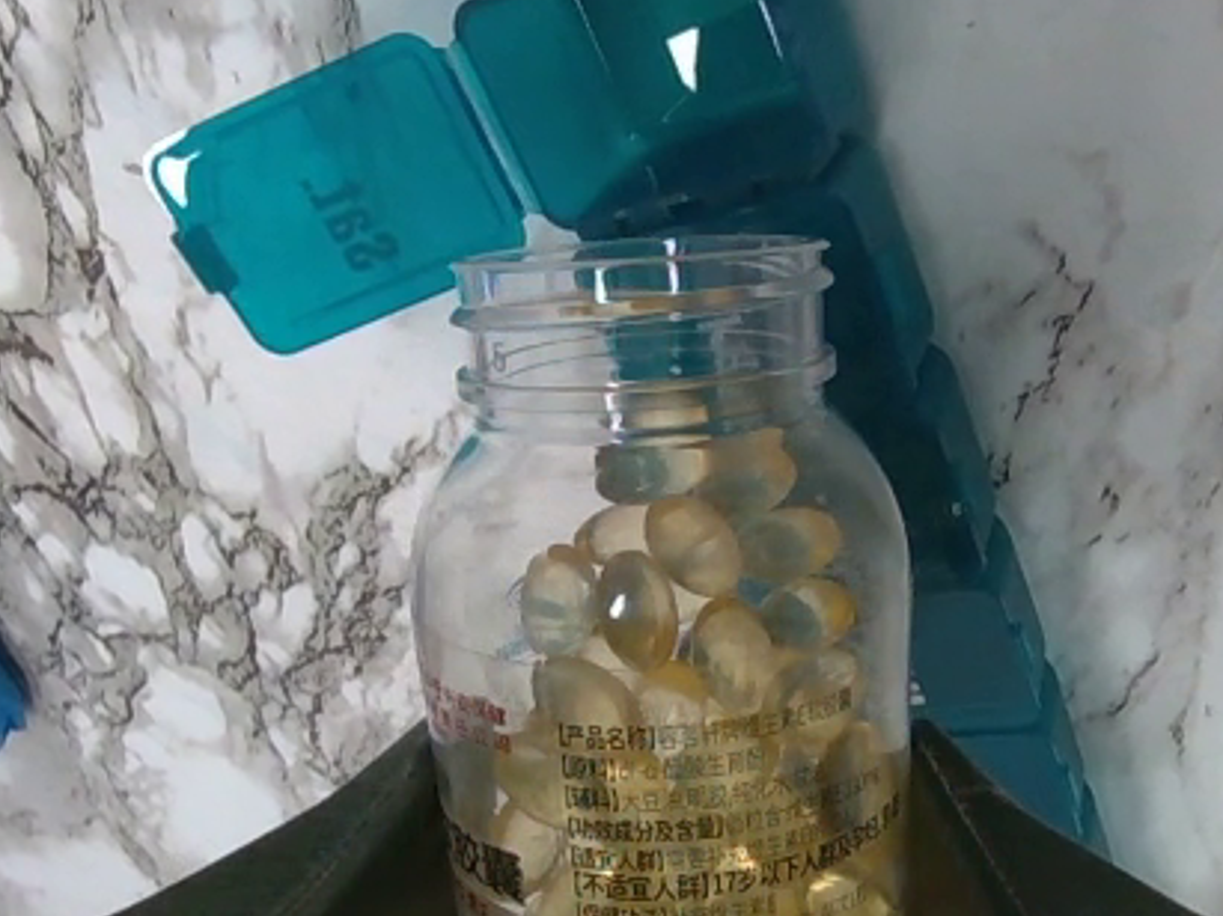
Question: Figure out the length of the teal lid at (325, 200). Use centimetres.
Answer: roughly 3.8 centimetres

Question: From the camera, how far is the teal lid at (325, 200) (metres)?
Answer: roughly 0.137 metres

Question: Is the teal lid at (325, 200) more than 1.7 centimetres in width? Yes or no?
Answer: yes

